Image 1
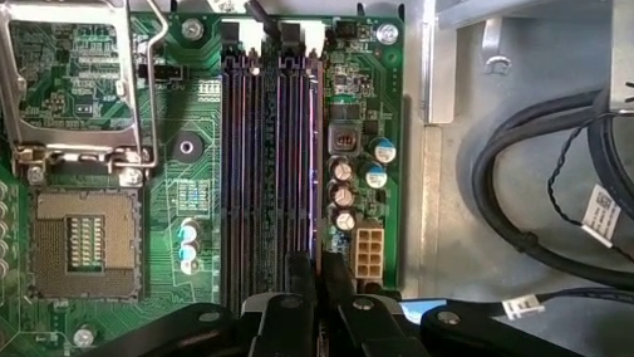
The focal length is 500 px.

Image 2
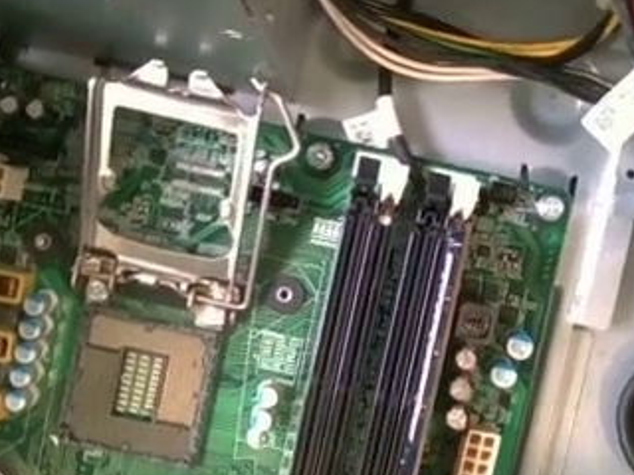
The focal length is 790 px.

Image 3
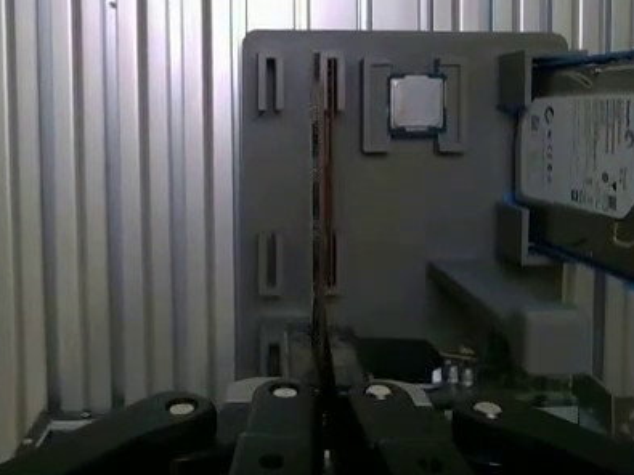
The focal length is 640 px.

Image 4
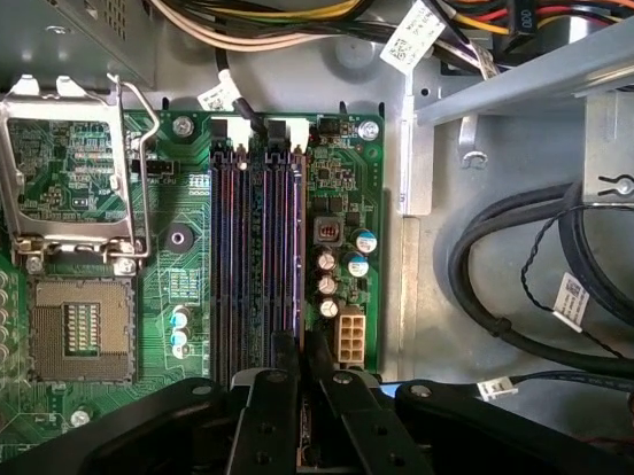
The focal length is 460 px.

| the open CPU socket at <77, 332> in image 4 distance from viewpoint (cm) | 17.8 |
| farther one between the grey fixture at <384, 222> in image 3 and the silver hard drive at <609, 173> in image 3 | grey fixture |
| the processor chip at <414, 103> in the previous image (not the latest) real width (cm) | 3.3 |
